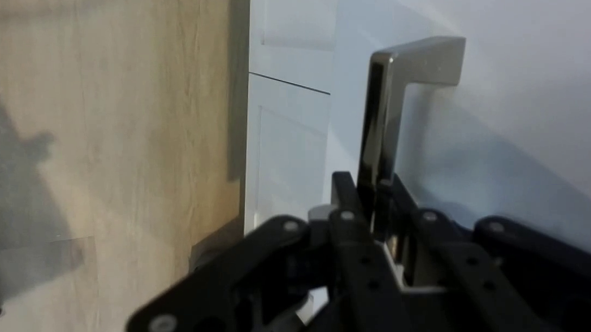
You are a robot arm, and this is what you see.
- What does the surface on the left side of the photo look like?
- It is light brown with a wood-grain pattern and a few thin seams.
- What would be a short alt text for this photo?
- Gripper at a shiny cabinet handle
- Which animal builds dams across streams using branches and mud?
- The beaver
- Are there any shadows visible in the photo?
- Yes, there are
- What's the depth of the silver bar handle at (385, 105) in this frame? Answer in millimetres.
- 142 mm.
